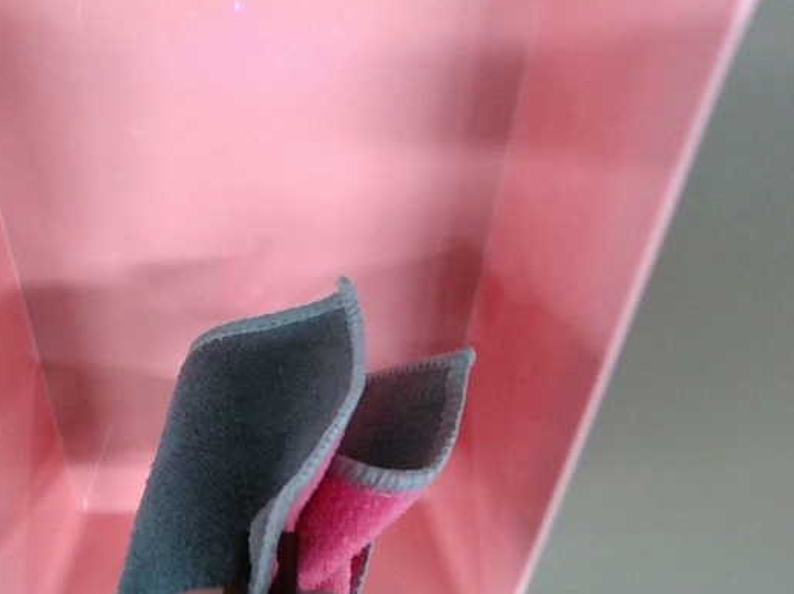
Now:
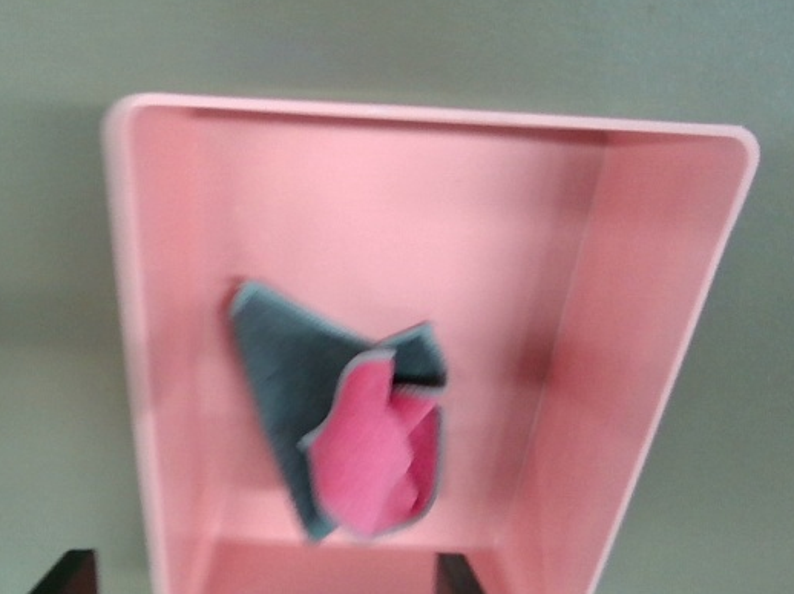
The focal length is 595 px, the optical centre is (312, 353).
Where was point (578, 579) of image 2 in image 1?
[516, 547]
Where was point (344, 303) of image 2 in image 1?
[201, 208]
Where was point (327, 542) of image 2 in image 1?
hidden
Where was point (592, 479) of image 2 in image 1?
[532, 425]
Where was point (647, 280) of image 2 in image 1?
[603, 148]
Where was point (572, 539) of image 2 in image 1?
[509, 498]
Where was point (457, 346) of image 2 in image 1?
[359, 260]
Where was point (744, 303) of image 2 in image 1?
[721, 188]
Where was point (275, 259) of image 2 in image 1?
[95, 148]
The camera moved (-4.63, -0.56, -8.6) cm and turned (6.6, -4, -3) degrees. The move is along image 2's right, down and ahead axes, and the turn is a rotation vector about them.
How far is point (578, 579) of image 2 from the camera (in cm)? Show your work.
Match in image 1: (516, 547)
Lens distortion: small
Without the rotation = (516, 547) rotated by (-6.6, 4, 3) degrees = (562, 645)
Disparity in y = 645 - 579 = 66 px
Pixels from centre = 645 - 353 = 292 px
Depth = (focal length · move down - pixels from centre · move ahead) / disparity = (595 · (-0.56) - 292 · (-8.6)) / 66 = (-333.2 - (-2511.2)) / 66 = 2178 / 66 = 33.0 cm
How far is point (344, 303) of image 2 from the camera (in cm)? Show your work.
Match in image 1: (201, 208)
Lens distortion: small
Without the rotation = (201, 208) rotated by (-6.6, 4, 3) degrees = (251, 276)
Disparity in x = 251 - 344 = -93 px
Pixels from centre = 251 - 312 = -61 px
Depth = (focal length · move right - pixels from centre · move ahead) / disparity = (595 · (-4.63) - (-61) · (-8.6)) / (-93) = (-2754.85 - 524.6) / (-93) = -3279.45 / (-93) = 35.3 cm
